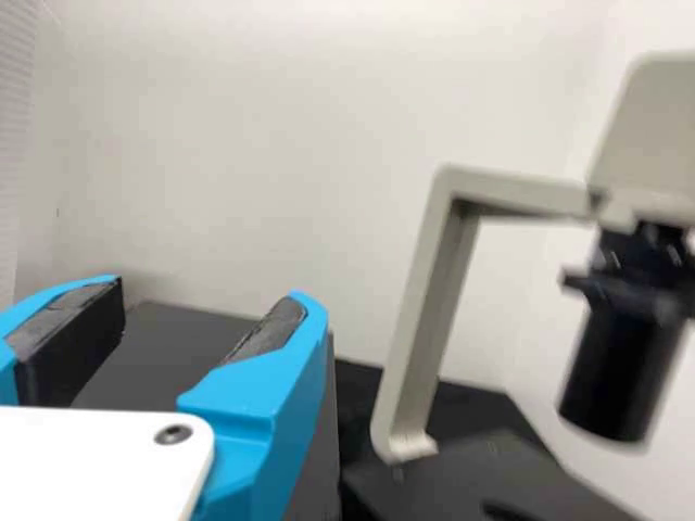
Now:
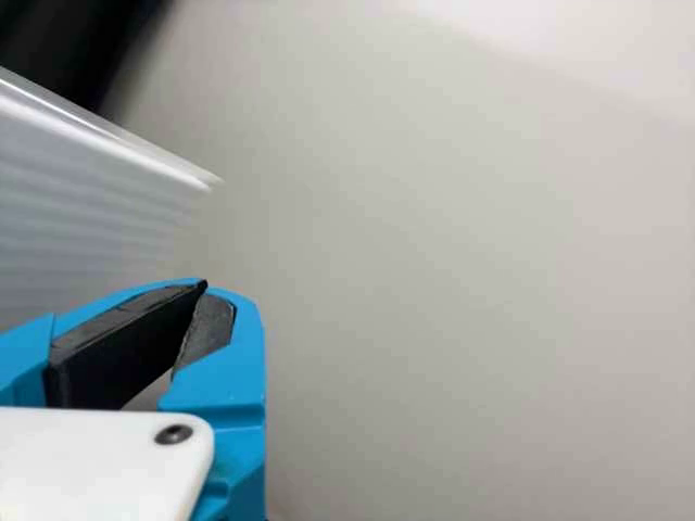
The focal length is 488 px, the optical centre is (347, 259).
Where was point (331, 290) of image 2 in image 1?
[219, 138]
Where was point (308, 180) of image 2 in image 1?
[169, 45]
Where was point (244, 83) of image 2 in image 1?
out of view
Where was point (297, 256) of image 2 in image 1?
[180, 117]
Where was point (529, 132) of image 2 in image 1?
out of view
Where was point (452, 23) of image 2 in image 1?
out of view
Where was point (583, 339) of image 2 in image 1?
[426, 120]
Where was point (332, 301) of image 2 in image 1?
[223, 147]
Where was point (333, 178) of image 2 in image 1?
[190, 37]
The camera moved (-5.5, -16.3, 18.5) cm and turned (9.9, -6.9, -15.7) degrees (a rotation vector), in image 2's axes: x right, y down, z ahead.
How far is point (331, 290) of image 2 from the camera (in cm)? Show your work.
In image 1: (219, 138)
Lens distortion: small
With the camera's turn undone = (219, 138) rotated by (-9.9, 6.9, 15.7) degrees = (307, 205)
Shift in y = 205 - 290 = -85 px
Pixels from centre = 205 - 259 = -54 px
Depth = (focal length × move down - pixels from centre × move ahead) / shift = (488 × (-16.3) - (-54) × 18.5) / (-85) = (-7954.4 - (-999)) / (-85) = -6955.4 / (-85) = 81.8 cm
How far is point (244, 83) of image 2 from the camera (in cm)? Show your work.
In image 1: out of view, so can't triangulate
Depth ≈ 86.5 cm
